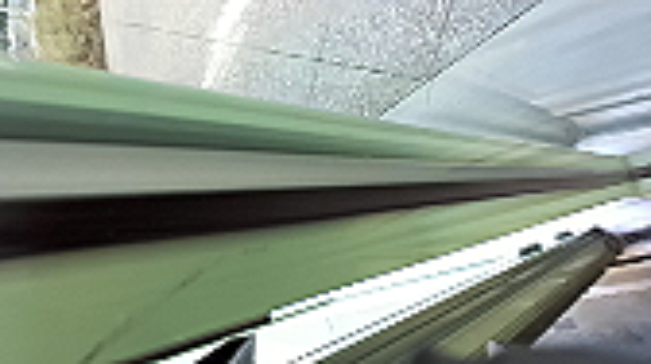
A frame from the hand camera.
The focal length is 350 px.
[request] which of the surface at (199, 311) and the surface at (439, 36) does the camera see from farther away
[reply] the surface at (439, 36)
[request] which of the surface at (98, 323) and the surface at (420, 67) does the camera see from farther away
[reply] the surface at (420, 67)
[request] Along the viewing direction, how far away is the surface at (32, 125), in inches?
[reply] 4.6 inches
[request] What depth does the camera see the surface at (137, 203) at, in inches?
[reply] 4.8 inches
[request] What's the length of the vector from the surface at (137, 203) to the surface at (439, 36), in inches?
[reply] 43.9 inches
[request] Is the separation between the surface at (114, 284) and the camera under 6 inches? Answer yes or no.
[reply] yes
